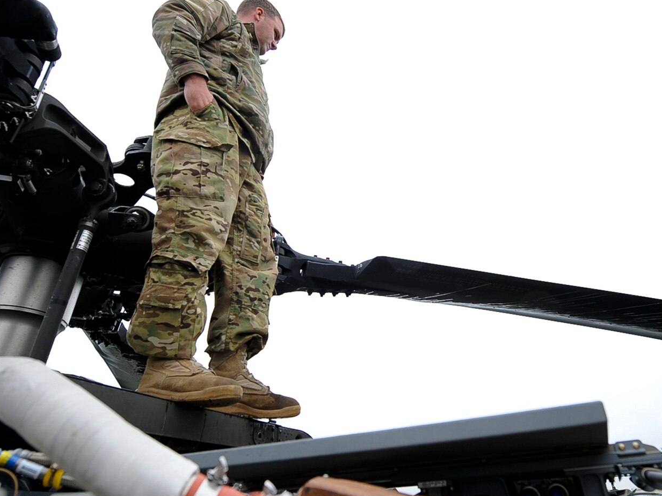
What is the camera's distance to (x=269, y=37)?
3545 mm

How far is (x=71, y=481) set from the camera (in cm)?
141

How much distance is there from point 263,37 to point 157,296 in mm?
1968

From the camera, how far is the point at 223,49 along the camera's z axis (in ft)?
9.94

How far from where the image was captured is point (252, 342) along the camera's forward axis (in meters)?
2.86

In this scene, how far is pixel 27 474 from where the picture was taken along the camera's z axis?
1336 mm

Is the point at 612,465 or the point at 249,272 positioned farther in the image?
the point at 249,272

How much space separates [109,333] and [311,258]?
2008mm

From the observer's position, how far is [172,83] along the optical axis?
114 inches

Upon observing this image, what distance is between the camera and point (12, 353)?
293cm

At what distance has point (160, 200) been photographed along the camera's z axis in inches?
99.2

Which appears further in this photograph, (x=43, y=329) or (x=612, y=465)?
(x=43, y=329)

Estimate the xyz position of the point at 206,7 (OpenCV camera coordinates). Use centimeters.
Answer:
(-62, -123, 288)

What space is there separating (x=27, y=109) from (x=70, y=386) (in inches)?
82.9

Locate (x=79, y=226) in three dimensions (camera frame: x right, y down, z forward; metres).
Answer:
(-1.21, -0.10, 2.82)

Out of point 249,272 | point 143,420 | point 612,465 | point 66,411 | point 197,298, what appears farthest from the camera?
point 249,272

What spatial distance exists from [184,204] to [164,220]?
0.11 meters

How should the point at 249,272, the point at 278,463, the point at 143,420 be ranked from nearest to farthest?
the point at 278,463, the point at 143,420, the point at 249,272

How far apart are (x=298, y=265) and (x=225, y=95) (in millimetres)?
1577

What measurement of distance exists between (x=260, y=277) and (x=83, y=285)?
1729mm

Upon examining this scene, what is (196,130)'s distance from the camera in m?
2.65

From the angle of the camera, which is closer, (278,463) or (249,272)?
(278,463)

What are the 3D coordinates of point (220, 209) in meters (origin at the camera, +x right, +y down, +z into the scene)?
(-0.49, -0.18, 2.58)
